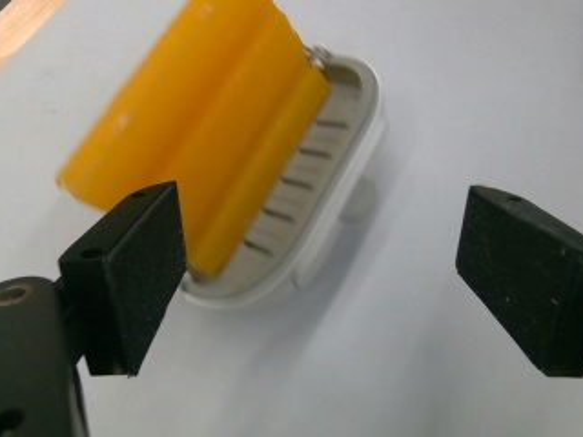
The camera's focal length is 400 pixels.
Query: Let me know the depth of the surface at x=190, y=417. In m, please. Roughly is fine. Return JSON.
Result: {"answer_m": 0.19}
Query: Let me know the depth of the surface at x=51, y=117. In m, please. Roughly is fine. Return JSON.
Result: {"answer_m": 0.24}
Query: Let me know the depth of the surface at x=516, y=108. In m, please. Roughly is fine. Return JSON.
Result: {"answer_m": 0.22}
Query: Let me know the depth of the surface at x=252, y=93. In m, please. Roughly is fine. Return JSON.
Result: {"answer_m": 0.17}
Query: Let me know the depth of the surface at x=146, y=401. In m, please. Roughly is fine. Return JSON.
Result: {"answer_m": 0.19}
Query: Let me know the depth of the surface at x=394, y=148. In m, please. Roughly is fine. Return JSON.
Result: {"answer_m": 0.22}
